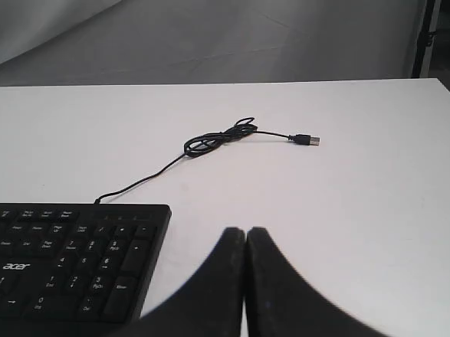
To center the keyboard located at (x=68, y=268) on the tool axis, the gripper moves 14.0 centimeters left and 11.1 centimeters down.
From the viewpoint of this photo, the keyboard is 31.1 centimeters away.
